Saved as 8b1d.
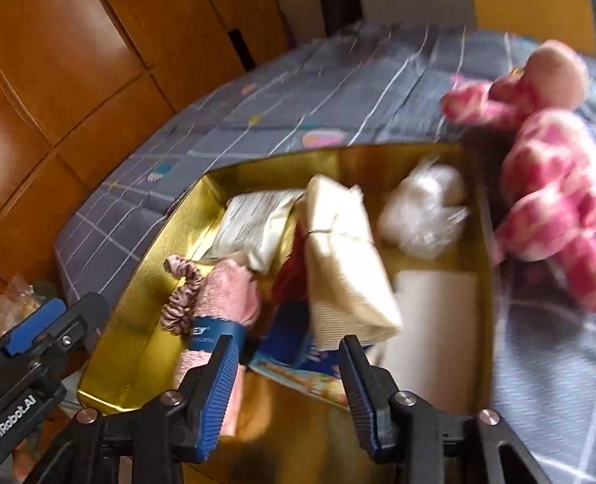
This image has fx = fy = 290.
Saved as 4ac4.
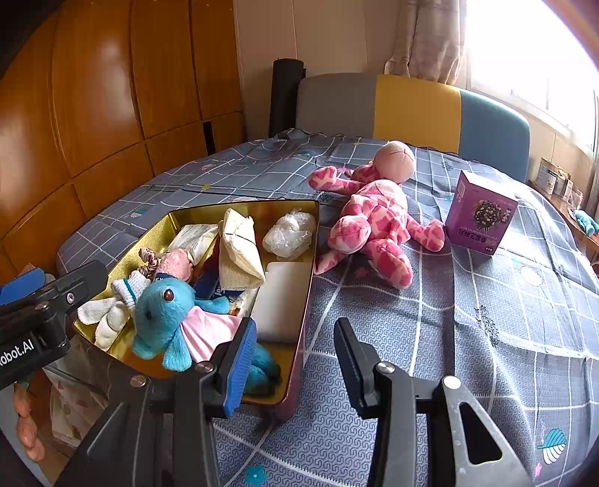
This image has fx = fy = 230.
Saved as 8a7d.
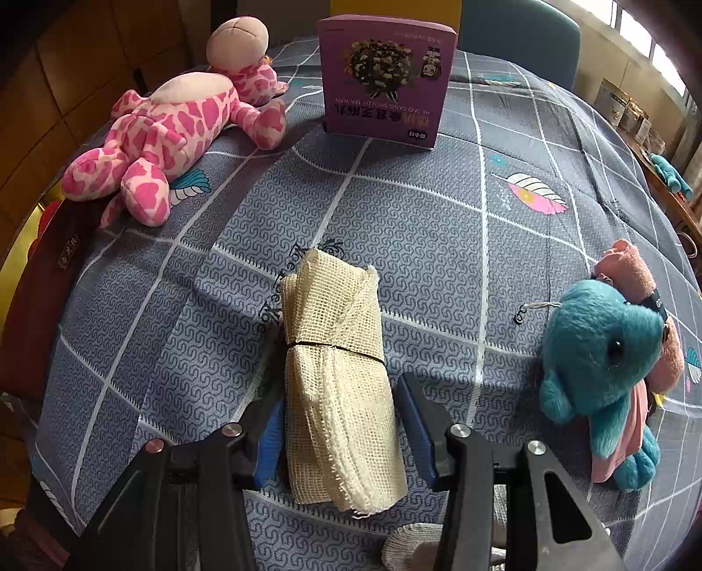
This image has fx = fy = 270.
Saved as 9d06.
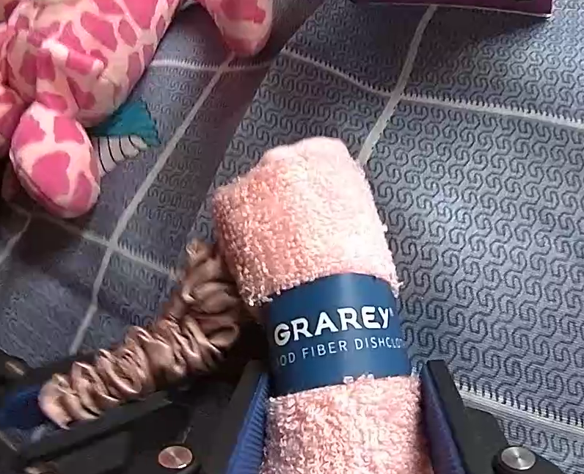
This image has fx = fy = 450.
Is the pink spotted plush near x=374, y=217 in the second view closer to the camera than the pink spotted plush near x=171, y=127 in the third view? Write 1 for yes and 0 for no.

0

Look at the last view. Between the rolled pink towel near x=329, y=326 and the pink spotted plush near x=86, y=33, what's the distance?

7.1 inches

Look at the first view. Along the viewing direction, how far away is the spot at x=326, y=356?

6.1 inches

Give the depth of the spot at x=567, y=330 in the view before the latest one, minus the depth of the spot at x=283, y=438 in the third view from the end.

-2.1 inches

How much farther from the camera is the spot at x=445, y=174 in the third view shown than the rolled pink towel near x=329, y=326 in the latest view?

3.2 inches

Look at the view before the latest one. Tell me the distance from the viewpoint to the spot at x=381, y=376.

4.1 inches

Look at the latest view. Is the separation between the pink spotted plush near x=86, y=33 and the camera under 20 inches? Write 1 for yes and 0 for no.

1

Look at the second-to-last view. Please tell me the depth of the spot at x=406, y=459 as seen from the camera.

4.0 inches

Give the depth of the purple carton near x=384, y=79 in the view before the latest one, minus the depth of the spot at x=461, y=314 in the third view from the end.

-2.1 inches

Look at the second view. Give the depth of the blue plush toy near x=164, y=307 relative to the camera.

6.3 inches

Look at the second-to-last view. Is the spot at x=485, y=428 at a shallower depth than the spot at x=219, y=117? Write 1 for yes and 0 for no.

1

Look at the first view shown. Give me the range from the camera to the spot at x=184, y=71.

32.8 inches

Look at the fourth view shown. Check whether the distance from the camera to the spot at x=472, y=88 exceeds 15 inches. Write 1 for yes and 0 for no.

0

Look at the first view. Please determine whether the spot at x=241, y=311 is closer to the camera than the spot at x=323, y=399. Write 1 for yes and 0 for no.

0

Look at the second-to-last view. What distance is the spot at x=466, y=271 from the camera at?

5.8 inches

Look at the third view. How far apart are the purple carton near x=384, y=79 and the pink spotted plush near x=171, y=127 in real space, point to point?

6.7 inches

